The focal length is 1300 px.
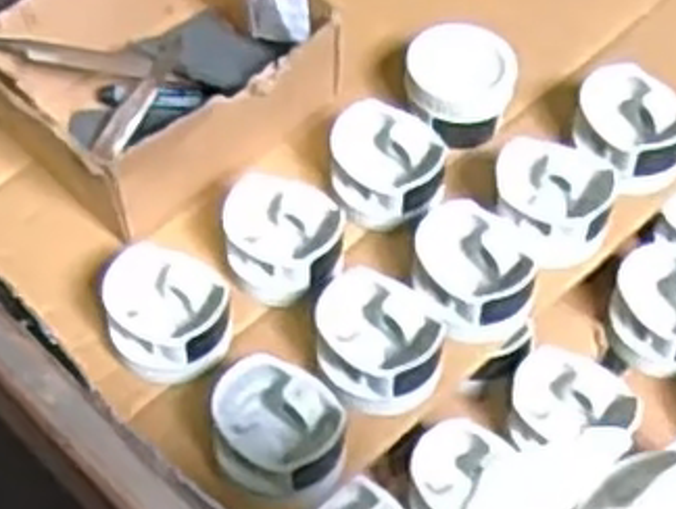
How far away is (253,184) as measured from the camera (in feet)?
2.789

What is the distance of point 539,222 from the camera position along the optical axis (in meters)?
0.836

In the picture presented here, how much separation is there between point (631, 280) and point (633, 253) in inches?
0.86

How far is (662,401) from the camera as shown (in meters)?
0.869

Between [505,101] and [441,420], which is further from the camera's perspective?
[505,101]

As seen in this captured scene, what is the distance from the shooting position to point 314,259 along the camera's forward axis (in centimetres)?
82.4

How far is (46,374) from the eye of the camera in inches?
18.59

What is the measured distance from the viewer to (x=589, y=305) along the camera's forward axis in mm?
889

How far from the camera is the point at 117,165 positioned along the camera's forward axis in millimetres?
813

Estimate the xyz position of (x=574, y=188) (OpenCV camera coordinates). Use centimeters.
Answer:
(15.5, -4.3, 86.9)

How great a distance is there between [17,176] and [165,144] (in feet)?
0.415

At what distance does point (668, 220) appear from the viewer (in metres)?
0.915

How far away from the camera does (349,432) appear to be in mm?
772

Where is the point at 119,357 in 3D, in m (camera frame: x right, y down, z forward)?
(-0.134, 0.064, 0.797)

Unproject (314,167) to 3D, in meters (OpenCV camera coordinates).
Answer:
(-0.017, -0.061, 0.922)

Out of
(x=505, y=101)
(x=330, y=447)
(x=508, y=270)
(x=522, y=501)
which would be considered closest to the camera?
(x=522, y=501)

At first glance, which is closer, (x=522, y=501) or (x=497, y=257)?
(x=522, y=501)

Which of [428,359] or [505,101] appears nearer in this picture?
[428,359]

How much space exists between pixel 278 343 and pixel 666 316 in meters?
0.261

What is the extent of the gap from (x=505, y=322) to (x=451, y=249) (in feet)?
0.185

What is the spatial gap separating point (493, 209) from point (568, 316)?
9.5 cm

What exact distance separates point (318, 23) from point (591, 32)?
224 mm

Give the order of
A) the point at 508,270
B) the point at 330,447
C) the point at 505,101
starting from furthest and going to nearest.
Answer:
the point at 505,101 → the point at 508,270 → the point at 330,447
